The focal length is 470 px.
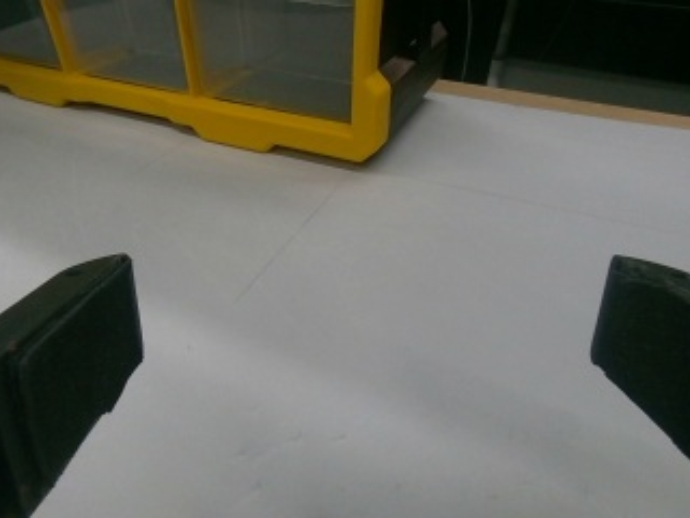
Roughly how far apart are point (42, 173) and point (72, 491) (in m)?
0.215

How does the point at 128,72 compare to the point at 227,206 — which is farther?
the point at 128,72

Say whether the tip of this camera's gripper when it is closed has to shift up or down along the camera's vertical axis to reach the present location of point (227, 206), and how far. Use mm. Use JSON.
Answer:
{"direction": "up", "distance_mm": 35}

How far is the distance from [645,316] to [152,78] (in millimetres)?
336

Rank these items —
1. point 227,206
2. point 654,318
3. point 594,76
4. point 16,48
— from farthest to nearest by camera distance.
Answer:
1. point 594,76
2. point 16,48
3. point 227,206
4. point 654,318

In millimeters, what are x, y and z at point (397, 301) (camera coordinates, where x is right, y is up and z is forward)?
(22, -18, 202)

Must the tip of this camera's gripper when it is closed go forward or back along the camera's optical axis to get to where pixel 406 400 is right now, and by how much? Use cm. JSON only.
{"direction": "forward", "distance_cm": 5.2}

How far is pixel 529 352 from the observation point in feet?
0.599

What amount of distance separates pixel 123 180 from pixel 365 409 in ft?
0.673

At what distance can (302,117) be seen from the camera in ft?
0.937

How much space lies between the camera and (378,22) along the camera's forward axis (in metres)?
0.238

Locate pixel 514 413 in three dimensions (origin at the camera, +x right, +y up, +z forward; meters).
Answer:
(0.058, -0.053, 0.162)

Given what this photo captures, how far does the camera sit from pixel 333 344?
18.3cm

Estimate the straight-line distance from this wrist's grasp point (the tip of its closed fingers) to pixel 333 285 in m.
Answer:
0.097

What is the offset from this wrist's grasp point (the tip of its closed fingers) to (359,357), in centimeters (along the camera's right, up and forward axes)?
(0.1, -3.1, 6.5)

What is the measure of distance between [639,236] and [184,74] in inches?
11.30

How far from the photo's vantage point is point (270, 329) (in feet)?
0.617

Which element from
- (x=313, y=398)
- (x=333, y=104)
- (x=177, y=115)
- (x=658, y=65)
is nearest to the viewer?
(x=313, y=398)

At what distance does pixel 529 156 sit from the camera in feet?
1.009

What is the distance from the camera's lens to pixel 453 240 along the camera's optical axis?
9.29 inches

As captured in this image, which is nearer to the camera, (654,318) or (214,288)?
(654,318)

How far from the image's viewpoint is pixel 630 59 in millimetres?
1188

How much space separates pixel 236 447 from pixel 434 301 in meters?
0.101

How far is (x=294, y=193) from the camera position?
0.877 feet

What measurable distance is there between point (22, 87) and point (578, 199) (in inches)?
16.33

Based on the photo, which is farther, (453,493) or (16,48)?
(16,48)

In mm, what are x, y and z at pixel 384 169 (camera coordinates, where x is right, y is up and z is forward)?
(24, 55, 291)
